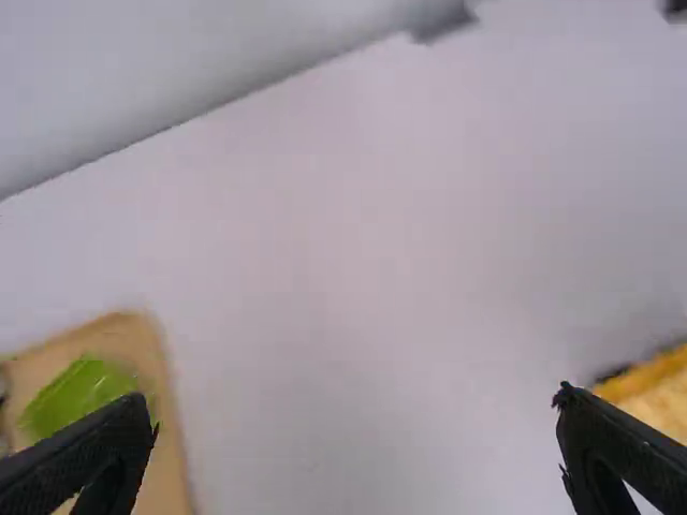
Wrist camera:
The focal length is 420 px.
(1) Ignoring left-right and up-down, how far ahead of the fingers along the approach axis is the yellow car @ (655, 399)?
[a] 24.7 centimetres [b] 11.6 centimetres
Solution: [b]
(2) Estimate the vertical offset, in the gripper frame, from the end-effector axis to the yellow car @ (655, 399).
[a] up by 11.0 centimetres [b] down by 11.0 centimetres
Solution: [b]
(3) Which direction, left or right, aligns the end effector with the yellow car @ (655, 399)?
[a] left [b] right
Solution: [b]
